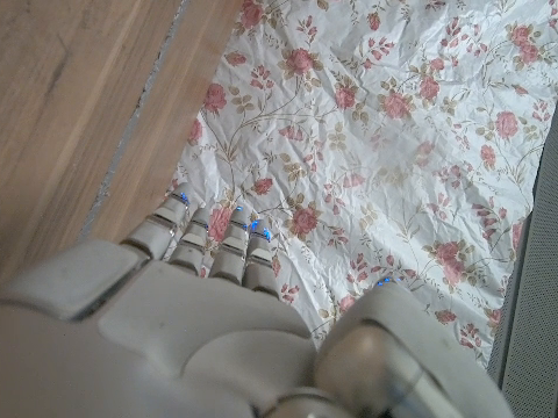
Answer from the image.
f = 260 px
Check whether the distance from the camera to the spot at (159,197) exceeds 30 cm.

yes

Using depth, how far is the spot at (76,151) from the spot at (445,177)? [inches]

28.3 in

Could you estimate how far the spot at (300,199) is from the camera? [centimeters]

58.7 cm

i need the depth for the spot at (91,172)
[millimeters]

225 mm

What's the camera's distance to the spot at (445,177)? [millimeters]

661 mm

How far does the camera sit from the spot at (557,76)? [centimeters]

78.0 cm

